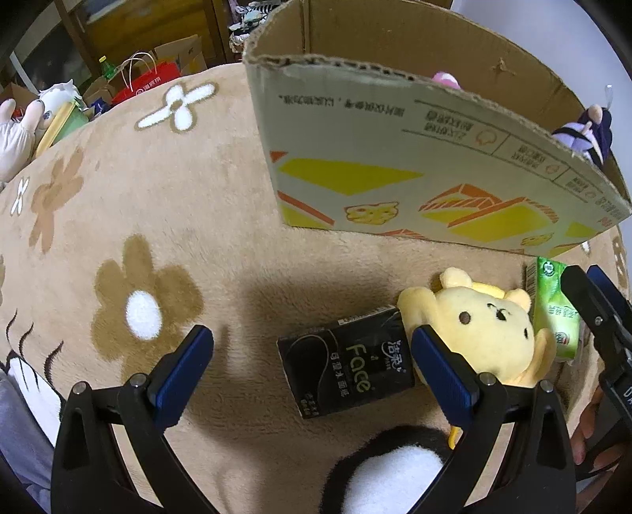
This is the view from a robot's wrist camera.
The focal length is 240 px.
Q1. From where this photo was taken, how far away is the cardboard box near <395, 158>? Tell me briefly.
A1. About 0.079 m.

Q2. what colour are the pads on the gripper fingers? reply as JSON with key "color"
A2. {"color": "blue"}

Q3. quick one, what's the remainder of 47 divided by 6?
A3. The remainder is 5, since 6 times 7 is 42.

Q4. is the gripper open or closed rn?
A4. The gripper is open, with a wide gap between its two fingers.

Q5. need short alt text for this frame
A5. A gripper reaches over a flower-patterned blanket with a plush toy, a small black pack and an open cardboard box on it.

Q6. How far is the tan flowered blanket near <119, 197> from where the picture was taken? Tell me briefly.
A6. The camera is 0.163 m from the tan flowered blanket near <119, 197>.

